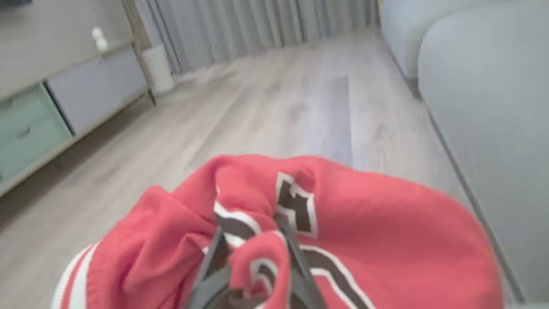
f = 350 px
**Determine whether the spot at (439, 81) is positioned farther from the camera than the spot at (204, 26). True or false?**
false

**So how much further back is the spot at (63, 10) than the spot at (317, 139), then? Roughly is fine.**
1.0 m

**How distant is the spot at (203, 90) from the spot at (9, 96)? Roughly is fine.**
1.4 m

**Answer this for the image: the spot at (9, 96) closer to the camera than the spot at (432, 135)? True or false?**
false

